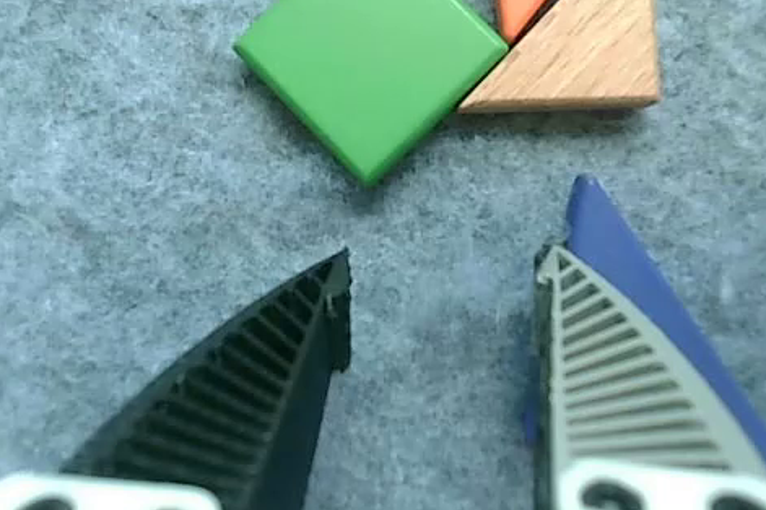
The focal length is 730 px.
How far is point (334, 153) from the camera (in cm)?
12.7
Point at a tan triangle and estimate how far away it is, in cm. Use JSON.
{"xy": [587, 56], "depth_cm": 12.7}
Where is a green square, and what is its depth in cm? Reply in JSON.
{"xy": [368, 47], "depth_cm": 12.8}
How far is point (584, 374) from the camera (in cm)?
9.1
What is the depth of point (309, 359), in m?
0.104
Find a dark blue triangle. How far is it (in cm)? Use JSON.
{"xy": [602, 239], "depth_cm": 12.4}
